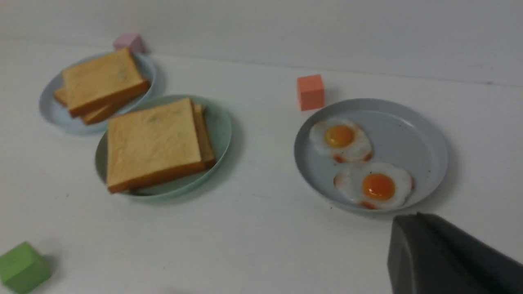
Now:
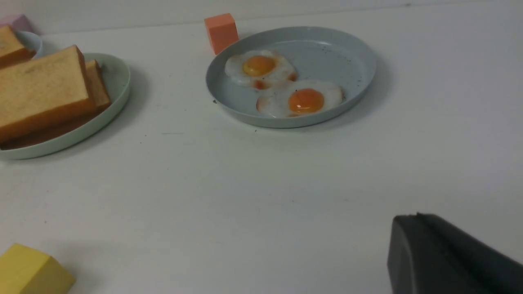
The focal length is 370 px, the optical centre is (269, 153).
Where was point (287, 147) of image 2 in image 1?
[357, 231]
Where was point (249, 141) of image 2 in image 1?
[325, 218]
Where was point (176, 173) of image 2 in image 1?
[264, 238]
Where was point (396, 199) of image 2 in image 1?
out of view
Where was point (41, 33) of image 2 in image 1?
[148, 52]
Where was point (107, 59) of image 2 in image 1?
[210, 103]
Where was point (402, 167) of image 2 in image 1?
hidden
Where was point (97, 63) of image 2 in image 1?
[202, 108]
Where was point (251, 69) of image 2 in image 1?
[332, 139]
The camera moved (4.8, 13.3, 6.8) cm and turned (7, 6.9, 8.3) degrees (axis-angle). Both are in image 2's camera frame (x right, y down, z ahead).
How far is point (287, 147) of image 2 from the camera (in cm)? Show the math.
Same point in image 1: (357, 231)
Lens distortion: small
With the camera's turn undone = (357, 231) rotated by (-7, -6.9, -8.3) degrees = (327, 267)
Shift in y = 267 - 147 = 120 px
Pixels from centre = 267 - 153 = 114 px
Depth = (focal length · move down - pixels from centre · move ahead) / shift = (370 · 13.3 - 114 · 6.8) / 120 = (4921 - 775.2) / 120 = 4145.8 / 120 = 34.5 cm
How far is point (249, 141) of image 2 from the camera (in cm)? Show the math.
Same point in image 1: (325, 218)
Lens distortion: small
With the camera's turn undone = (325, 218) rotated by (-7, -6.9, -8.3) degrees = (293, 259)
Shift in y = 259 - 141 = 118 px
Pixels from centre = 259 - 153 = 106 px
Depth = (focal length · move down - pixels from centre · move ahead) / shift = (370 · 13.3 - 106 · 6.8) / 118 = (4921 - 720.8) / 118 = 4200.2 / 118 = 35.6 cm
